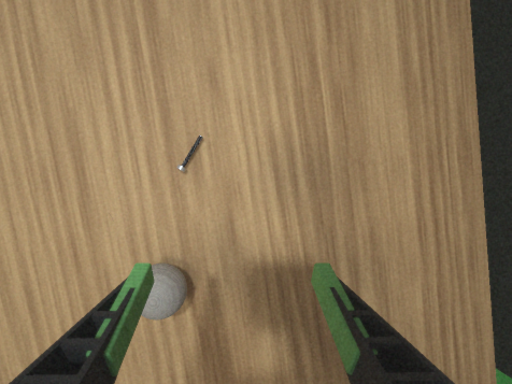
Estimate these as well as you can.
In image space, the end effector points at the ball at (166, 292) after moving down.
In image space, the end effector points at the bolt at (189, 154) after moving up.
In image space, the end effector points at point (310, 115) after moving up.
